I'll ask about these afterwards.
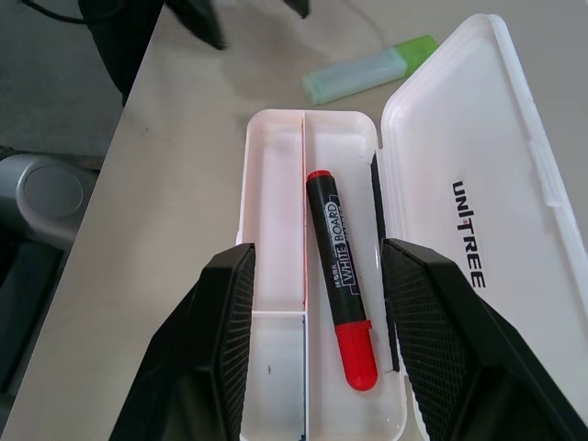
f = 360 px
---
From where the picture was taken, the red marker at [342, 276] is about 19.8 centimetres away.
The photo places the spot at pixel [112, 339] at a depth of 20.0 centimetres.
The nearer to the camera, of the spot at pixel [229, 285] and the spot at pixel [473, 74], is the spot at pixel [229, 285].
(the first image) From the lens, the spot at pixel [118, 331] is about 20.1 centimetres away.
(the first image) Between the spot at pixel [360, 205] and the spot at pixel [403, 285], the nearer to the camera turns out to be the spot at pixel [403, 285].
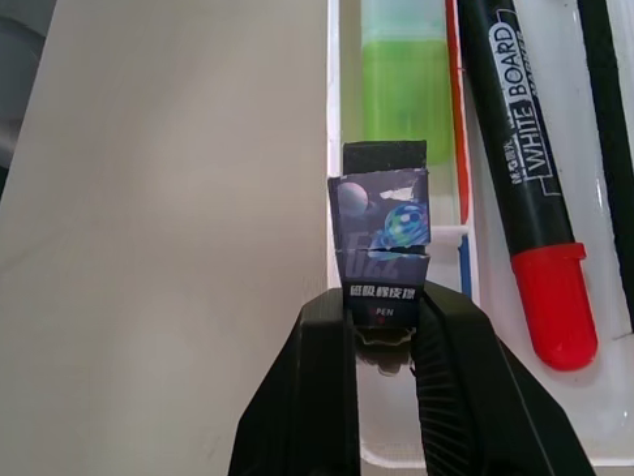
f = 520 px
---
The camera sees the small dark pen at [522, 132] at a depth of 14.5 centimetres.
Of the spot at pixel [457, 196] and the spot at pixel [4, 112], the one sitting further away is the spot at pixel [4, 112].
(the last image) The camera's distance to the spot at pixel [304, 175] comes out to 16.5 centimetres.
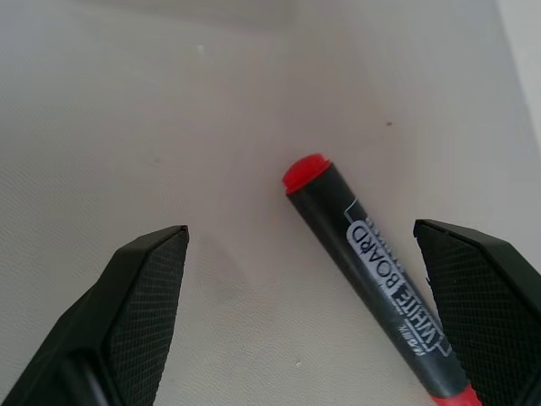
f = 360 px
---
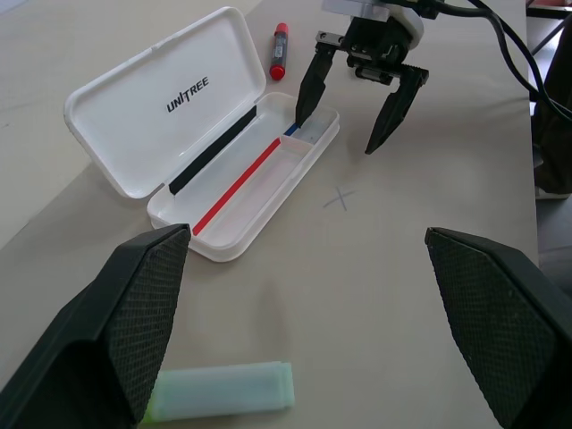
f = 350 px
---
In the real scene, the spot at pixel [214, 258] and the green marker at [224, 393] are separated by 8.7 centimetres, point to point.
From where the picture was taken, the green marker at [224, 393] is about 19.7 centimetres away.
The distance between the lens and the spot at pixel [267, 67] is 42.6 centimetres.
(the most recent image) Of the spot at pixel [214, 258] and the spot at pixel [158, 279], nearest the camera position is the spot at pixel [158, 279].
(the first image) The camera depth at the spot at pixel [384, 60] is 28.0 centimetres.
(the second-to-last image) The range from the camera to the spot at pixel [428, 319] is 12.0 centimetres.
